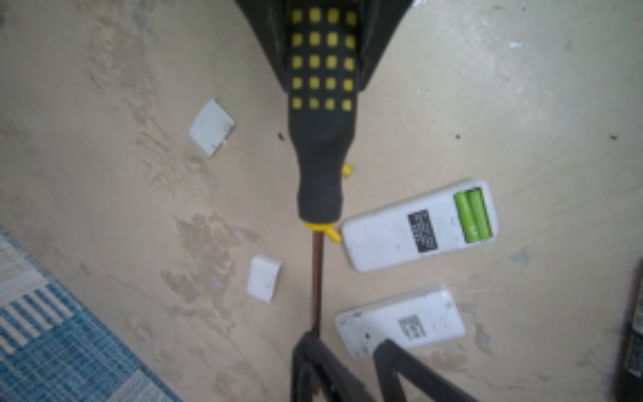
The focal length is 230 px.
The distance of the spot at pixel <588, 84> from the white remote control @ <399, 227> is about 6.7 inches.
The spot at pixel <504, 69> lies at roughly 7.0 inches from the camera.
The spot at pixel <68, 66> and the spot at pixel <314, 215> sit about 15.0 inches from each other.
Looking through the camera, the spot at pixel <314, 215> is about 3.5 inches away.
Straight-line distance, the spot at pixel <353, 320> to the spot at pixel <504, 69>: 10.2 inches.
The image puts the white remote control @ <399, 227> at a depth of 8.2 inches.
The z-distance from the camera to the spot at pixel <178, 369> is 14.5 inches.
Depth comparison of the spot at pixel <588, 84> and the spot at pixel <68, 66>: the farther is the spot at pixel <68, 66>.
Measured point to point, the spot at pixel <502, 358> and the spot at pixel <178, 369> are 18.0 inches apart.
